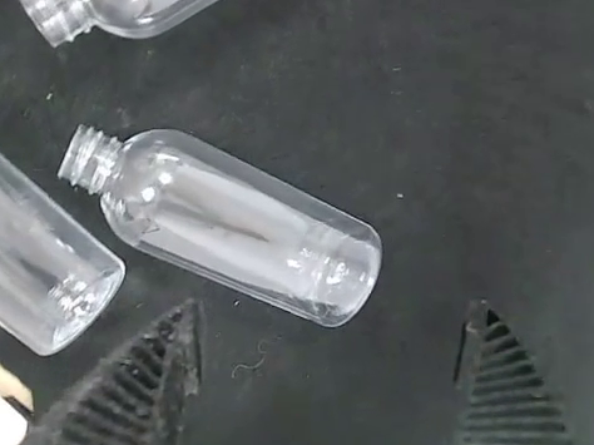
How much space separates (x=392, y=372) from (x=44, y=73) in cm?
18.9

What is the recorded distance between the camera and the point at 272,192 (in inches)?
8.41

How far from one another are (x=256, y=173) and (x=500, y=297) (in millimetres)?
131

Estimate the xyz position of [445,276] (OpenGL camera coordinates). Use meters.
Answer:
(0.066, -0.024, -0.255)

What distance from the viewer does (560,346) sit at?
0.929 ft

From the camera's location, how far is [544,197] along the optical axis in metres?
0.260

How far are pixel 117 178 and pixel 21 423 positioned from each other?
9.9 cm

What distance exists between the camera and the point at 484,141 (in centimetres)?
24.5

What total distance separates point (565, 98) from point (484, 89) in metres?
0.040

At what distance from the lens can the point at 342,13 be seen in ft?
0.709

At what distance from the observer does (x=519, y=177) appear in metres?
0.254

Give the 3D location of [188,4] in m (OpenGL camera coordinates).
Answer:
(-0.036, 0.073, -0.192)

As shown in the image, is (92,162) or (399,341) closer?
(92,162)

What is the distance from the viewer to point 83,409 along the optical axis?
9.4 cm

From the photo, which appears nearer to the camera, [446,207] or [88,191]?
[88,191]

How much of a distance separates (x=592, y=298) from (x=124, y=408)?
9.93 inches

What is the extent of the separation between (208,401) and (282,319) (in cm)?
4.7

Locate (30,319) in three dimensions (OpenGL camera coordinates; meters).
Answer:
(-0.090, -0.033, -0.187)

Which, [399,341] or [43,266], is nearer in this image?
[43,266]

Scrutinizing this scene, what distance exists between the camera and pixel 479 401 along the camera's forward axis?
9.7 centimetres

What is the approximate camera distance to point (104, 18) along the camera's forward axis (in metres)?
0.178
